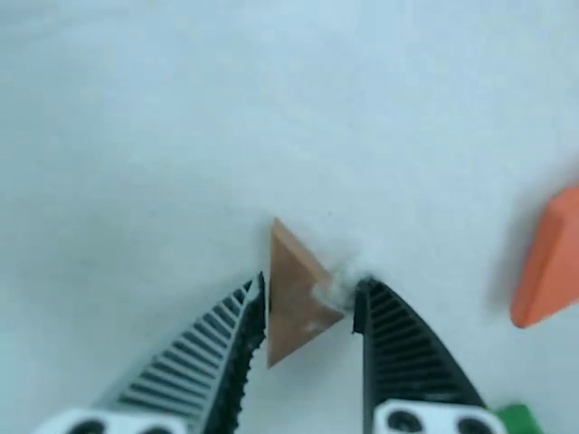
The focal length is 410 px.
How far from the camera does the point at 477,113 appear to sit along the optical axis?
0.101 m

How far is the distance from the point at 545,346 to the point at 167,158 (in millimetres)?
123

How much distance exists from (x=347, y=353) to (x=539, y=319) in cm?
5.5

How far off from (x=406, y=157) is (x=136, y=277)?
90mm

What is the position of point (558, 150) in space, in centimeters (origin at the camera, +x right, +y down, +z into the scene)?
(6.6, -1.7, 10.1)

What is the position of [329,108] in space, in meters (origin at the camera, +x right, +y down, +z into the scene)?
(0.010, -0.028, 0.104)

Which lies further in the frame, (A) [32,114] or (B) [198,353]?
(A) [32,114]

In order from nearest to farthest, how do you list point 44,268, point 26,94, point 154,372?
1. point 154,372
2. point 26,94
3. point 44,268

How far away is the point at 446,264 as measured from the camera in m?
0.116

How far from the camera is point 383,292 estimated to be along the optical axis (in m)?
0.116

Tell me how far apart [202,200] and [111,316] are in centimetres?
5.5

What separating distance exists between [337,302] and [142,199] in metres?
0.065

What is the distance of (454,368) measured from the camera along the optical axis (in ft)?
0.293

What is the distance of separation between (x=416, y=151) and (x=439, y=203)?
0.016 metres

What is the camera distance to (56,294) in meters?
0.136

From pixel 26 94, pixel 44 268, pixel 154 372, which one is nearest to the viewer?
pixel 154 372

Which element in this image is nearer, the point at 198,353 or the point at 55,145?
the point at 198,353

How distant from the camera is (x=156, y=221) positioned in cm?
12.2

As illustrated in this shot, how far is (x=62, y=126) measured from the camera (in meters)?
0.115

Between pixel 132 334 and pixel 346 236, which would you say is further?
pixel 132 334

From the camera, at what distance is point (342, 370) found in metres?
0.133

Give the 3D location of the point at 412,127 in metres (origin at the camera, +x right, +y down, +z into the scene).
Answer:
(0.031, -0.023, 0.103)

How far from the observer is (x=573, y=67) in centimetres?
9.4
